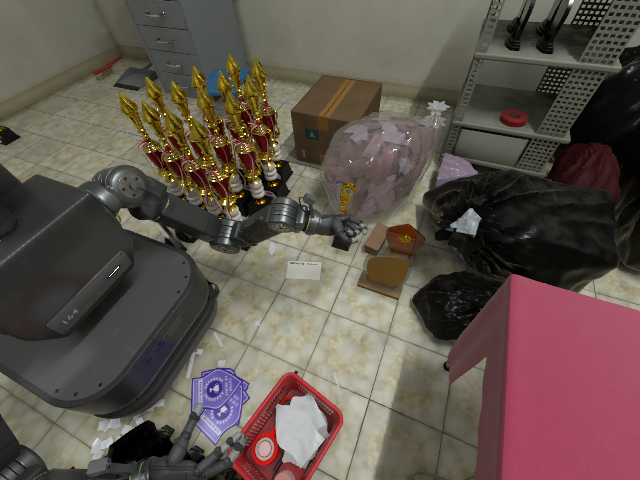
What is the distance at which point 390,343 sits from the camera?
36.37 inches

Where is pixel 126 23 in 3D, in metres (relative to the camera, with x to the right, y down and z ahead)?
(-1.481, -1.657, 2.258)

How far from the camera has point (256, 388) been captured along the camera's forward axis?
0.864 meters

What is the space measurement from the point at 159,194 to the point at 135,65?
2341 millimetres

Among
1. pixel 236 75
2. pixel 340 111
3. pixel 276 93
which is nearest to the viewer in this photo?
pixel 236 75

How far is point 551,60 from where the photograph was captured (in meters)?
0.961

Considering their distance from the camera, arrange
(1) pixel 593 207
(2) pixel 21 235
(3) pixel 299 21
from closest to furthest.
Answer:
(2) pixel 21 235 → (1) pixel 593 207 → (3) pixel 299 21

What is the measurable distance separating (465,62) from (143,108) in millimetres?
1587

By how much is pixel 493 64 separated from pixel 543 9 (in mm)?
266

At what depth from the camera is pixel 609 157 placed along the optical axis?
1.036m

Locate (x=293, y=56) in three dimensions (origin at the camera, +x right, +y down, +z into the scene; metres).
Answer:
(-0.174, -1.202, 1.933)

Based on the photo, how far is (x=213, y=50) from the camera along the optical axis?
1.790 metres

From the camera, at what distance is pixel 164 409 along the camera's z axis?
0.843m

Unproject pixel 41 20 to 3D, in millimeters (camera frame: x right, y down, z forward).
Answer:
(-1864, -1469, 1975)

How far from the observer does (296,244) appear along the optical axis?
46.46 inches

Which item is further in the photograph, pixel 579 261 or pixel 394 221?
pixel 394 221

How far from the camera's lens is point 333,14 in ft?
5.450

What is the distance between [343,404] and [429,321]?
0.353 metres

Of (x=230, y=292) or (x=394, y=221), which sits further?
(x=394, y=221)

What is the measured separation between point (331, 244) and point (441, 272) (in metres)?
0.420

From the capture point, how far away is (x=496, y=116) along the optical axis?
48.32 inches

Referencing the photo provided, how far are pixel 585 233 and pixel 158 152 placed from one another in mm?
1378

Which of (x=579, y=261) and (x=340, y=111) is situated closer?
(x=579, y=261)
